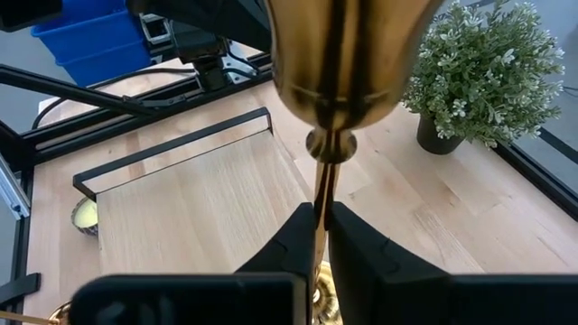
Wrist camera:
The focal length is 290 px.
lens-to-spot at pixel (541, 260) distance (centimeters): 37.1
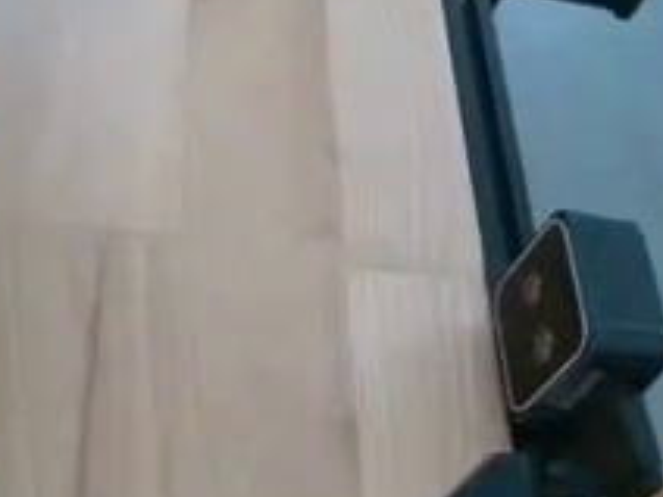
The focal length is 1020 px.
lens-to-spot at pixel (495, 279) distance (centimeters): 32.0
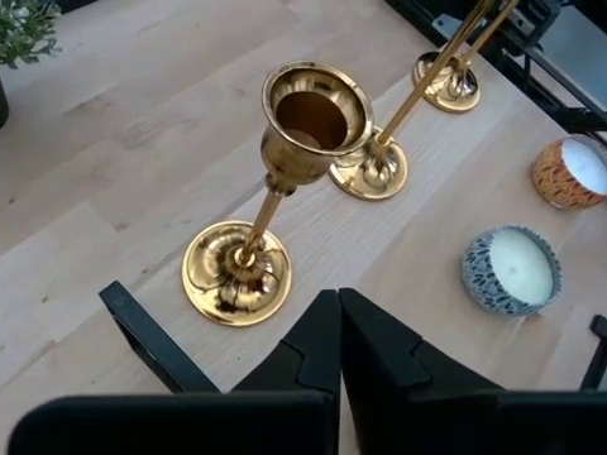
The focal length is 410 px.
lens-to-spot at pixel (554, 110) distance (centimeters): 60.1
